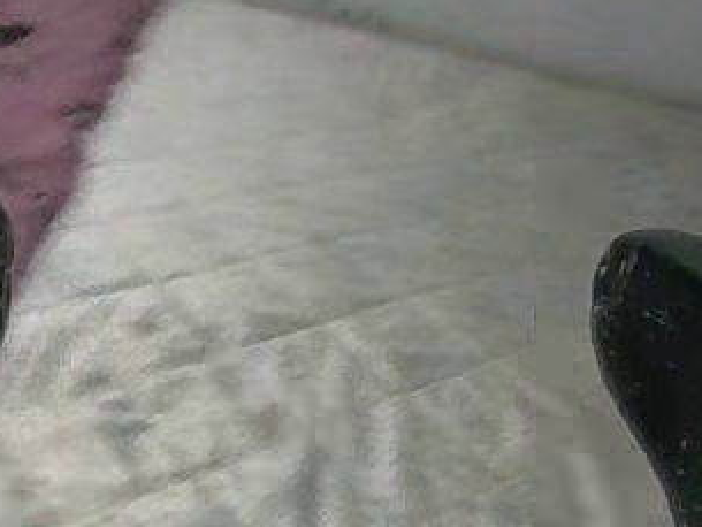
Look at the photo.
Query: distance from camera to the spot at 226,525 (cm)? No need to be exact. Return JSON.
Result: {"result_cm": 57}
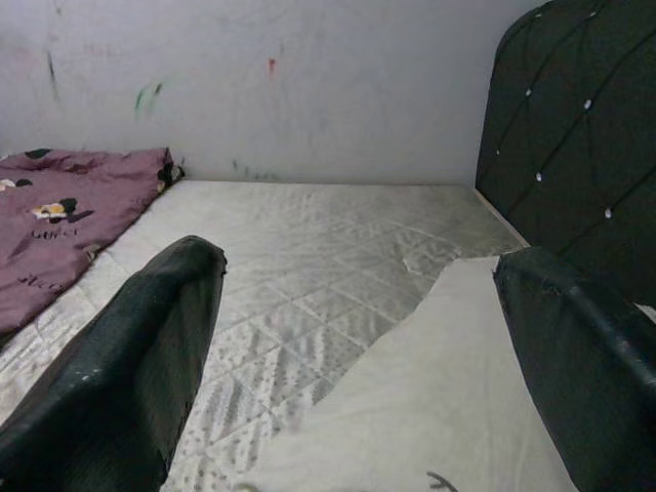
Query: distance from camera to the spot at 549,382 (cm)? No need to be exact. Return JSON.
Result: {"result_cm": 8}
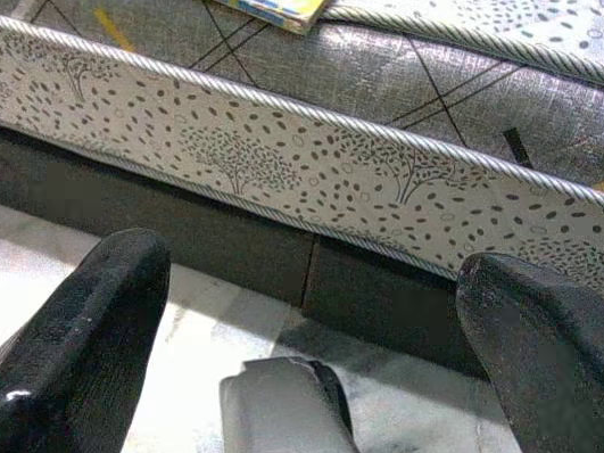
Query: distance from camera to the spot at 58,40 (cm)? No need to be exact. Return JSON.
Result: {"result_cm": 34}
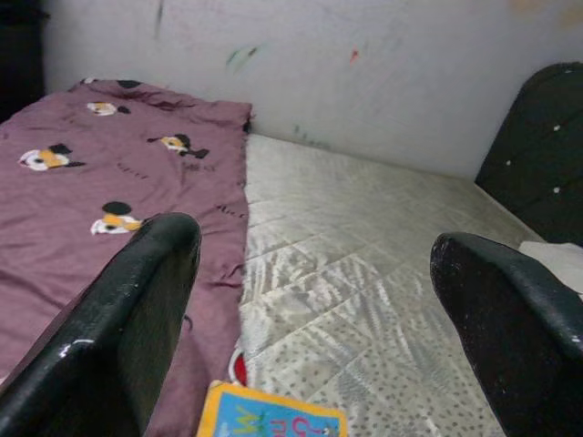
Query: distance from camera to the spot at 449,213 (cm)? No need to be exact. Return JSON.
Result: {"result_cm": 129}
